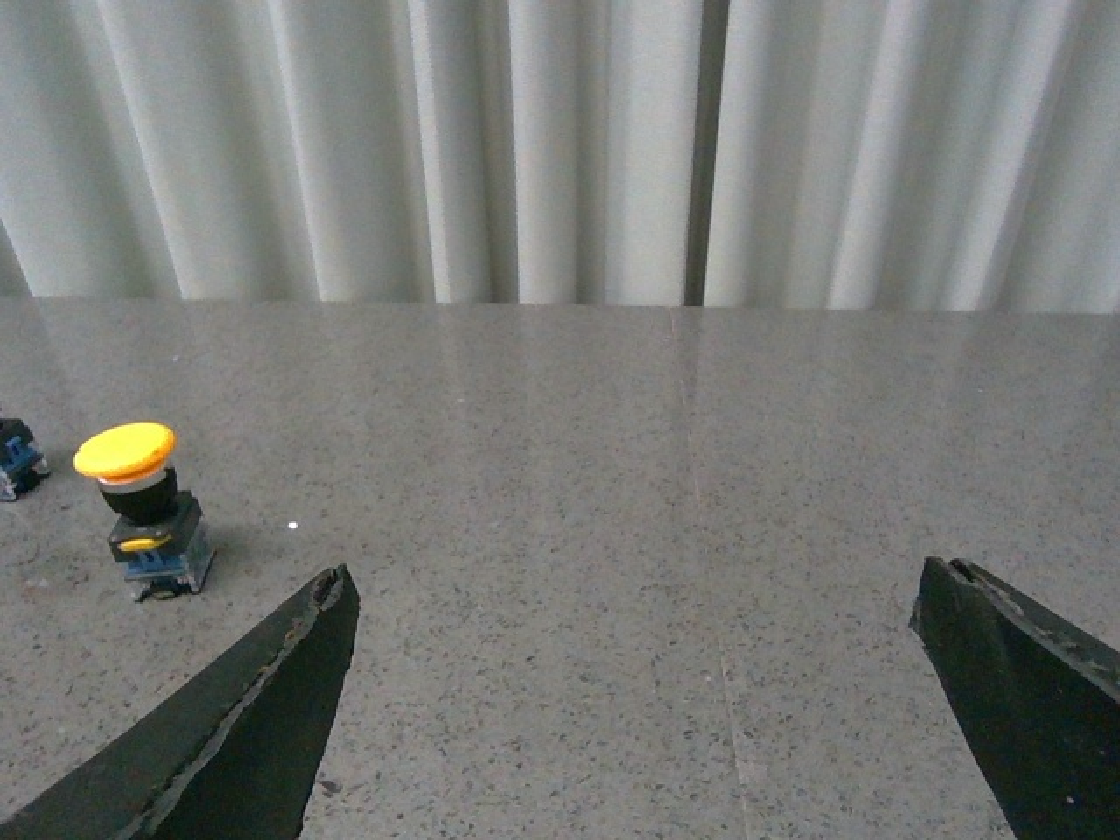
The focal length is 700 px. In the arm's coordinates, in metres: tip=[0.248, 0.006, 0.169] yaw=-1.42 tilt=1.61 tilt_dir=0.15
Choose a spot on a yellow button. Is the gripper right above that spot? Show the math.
Yellow button: at (142, 508)
Spot straight below the gripper: below the picture
Offset right in the picture ≈ -0.194 m
Offset up in the picture ≈ 0.172 m
Picture right, in the arm's axes = (cos(yaw), sin(yaw)) = (cos(-1.42), sin(-1.42)) = (0.150, -0.989)
Picture up, in the arm's axes = (-sin(yaw), cos(yaw)) = (0.989, 0.150)
Move = offset right × picture right + offset up × picture up = -0.194 × (0.150, -0.989) + 0.172 × (0.989, 0.150) = (0.141, 0.218) m
Goal = tip + move = (0.248, 0.006) + (0.141, 0.218) = (0.389, 0.224) m
Distance to move = √(0.141² + 0.218²) = 0.260 m
Lined up (within 0.02 m)? 0.260 ≥ 0.02, so no
